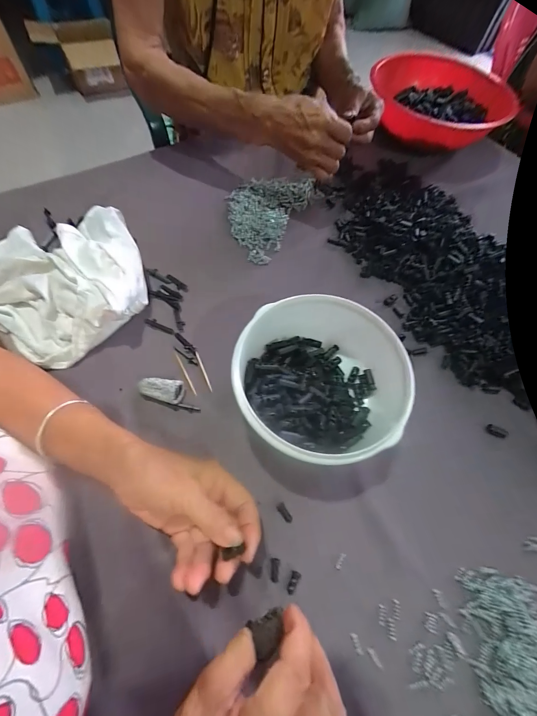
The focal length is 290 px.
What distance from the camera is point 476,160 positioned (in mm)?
502

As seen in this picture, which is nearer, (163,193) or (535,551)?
(535,551)

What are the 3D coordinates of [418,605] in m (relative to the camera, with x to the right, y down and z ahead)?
(0.130, 0.215, 0.253)

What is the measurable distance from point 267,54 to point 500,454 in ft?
2.217

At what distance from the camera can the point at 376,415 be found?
1.069ft

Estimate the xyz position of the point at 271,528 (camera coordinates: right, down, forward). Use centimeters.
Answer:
(0.3, 16.1, 27.6)

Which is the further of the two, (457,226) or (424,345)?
(457,226)

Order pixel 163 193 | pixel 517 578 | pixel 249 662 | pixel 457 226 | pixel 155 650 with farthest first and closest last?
pixel 163 193
pixel 457 226
pixel 517 578
pixel 155 650
pixel 249 662

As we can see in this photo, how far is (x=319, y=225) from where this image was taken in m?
0.446

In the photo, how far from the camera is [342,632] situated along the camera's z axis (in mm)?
241

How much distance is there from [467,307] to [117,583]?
0.473 m

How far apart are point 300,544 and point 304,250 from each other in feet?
1.196

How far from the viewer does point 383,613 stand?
24.8 centimetres

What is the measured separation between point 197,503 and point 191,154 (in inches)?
21.59

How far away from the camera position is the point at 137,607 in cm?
24.4

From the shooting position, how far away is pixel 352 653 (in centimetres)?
23.5

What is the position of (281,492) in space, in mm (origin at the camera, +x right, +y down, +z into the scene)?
(13, 135, 291)

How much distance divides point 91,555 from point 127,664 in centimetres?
8.4

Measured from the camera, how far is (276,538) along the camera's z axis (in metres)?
0.272

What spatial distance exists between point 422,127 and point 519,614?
60.8cm

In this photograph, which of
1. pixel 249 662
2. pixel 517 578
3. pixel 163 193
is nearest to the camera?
pixel 249 662

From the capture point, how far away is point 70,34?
1295mm

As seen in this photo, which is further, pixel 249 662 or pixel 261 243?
pixel 261 243
